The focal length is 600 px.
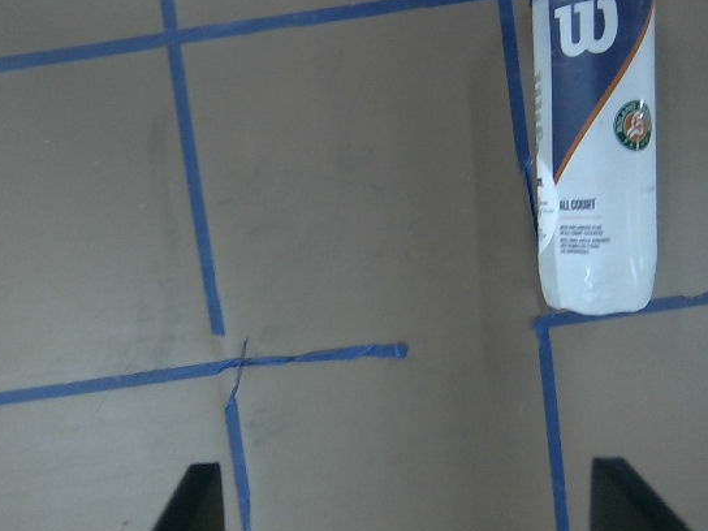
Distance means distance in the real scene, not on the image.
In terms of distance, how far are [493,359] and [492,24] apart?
9.56 inches

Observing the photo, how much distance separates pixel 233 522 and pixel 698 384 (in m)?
0.37

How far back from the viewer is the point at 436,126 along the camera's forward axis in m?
0.43

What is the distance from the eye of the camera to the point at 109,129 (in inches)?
17.01

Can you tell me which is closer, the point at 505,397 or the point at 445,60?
the point at 445,60

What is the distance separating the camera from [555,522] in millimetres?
466

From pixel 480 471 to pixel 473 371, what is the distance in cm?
7.9

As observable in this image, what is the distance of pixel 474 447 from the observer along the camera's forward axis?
45.9cm

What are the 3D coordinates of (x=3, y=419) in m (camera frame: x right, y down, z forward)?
(-0.264, 0.116, 0.457)

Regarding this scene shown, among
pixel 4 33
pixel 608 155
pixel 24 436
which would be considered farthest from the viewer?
pixel 24 436

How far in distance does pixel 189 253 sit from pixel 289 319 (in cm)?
8.8

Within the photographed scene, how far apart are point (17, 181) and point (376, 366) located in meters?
0.29

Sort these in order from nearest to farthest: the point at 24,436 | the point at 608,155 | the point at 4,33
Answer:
1. the point at 608,155
2. the point at 4,33
3. the point at 24,436

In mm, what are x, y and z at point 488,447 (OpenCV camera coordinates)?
(102, 138, 459)

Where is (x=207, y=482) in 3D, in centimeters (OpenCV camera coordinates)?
(-3.3, 4.8, 13.5)

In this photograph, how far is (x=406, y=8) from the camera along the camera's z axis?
1.384ft

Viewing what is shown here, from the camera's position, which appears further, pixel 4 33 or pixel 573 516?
pixel 573 516

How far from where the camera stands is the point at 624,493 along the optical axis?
0.13 metres

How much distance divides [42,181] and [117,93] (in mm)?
85

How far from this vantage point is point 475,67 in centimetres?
42.7

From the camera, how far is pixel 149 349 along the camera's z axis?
1.479 ft

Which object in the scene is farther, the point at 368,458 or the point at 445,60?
the point at 368,458

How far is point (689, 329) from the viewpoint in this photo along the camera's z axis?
44.9 centimetres
